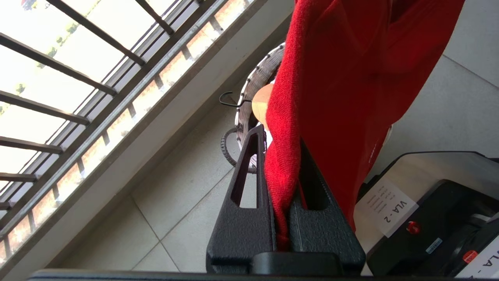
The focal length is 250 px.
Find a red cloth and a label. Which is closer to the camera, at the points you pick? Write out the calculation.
Red cloth: pixel (324, 107), depth ≈ 12.4 cm
Label: pixel (385, 205), depth ≈ 58.2 cm
Depths: 12.4 < 58.2
Closer: red cloth
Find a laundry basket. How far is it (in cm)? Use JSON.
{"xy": [262, 75], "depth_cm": 66.4}
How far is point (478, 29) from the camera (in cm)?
81.4
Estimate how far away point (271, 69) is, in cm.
67.1
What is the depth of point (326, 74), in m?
0.113
